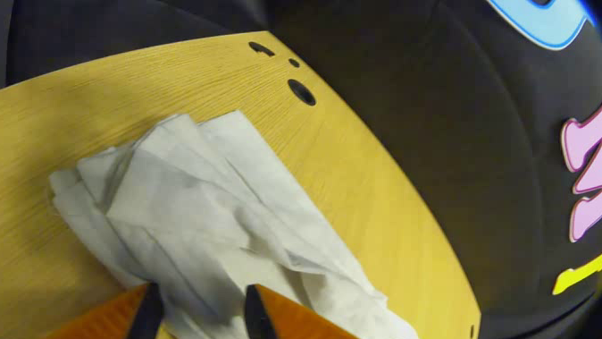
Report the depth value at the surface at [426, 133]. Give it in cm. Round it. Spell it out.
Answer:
forty-seven centimetres
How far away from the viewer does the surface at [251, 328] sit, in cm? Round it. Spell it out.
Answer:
eleven centimetres
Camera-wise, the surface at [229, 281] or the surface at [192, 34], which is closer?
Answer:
the surface at [229, 281]
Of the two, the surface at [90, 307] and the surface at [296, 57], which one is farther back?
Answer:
the surface at [296, 57]
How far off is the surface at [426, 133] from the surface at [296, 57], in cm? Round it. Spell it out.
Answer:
twenty-eight centimetres
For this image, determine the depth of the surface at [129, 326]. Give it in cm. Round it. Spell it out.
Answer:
seven centimetres
